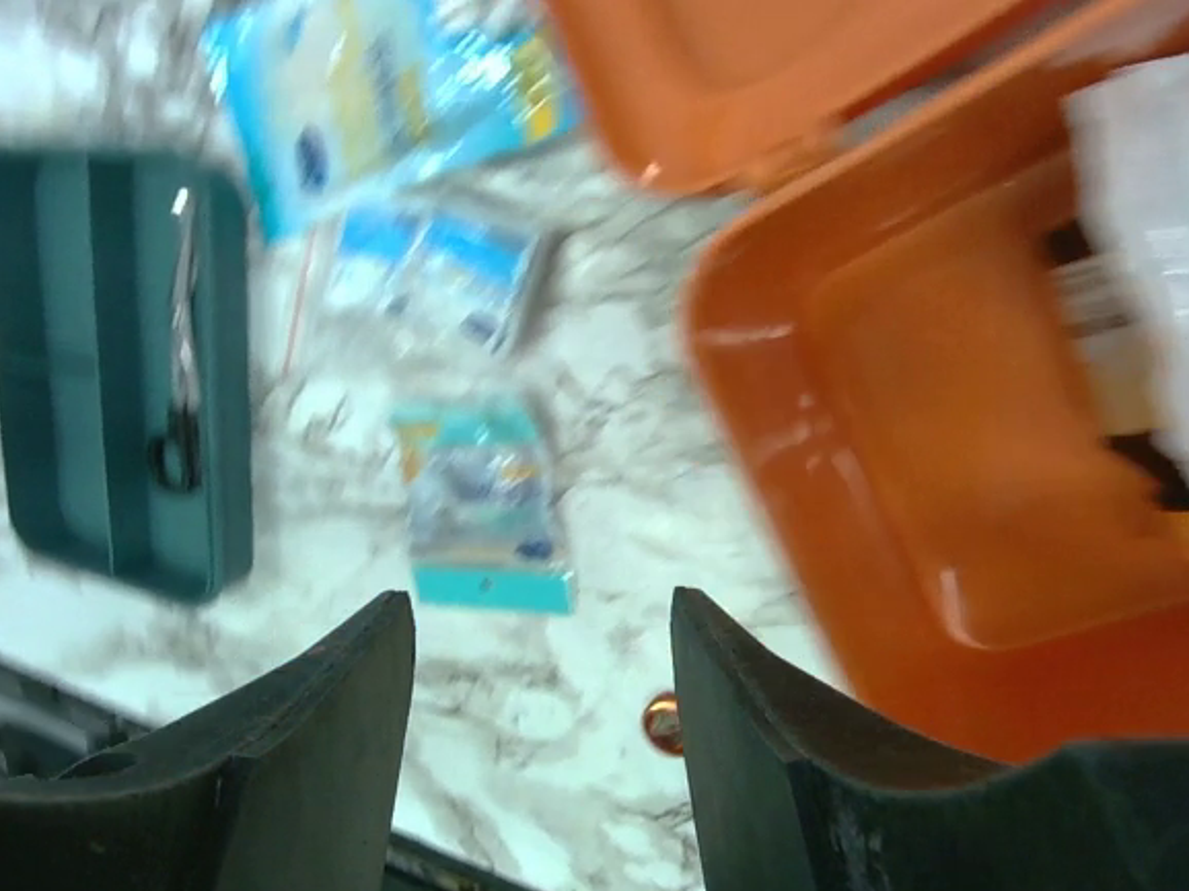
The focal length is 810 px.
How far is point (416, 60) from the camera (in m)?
0.298
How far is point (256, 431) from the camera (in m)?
0.391
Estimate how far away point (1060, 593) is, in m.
0.262
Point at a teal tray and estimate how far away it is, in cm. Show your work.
Pixel: (77, 225)
Edges: (110, 152), (118, 578)
Span in the image = sqrt((118 - 110)^2 + (578 - 152)^2) = 426 px
True span: about 21.0 cm
Distance = focal length * true span / span in the image = 810 * 21.0 / 426 = 39.9 cm
